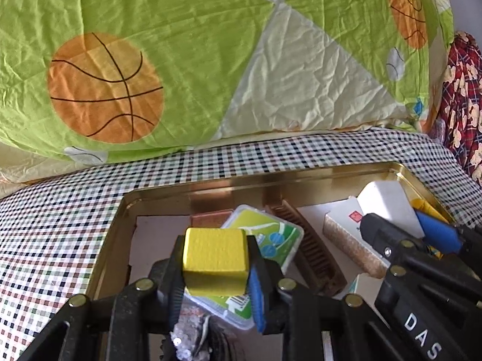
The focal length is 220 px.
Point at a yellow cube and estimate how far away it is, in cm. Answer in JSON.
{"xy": [216, 265], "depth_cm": 9.1}
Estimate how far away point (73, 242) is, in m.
0.212
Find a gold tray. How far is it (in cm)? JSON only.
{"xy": [305, 187], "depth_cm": 19.6}
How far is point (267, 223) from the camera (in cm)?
14.5
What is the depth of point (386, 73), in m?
0.274
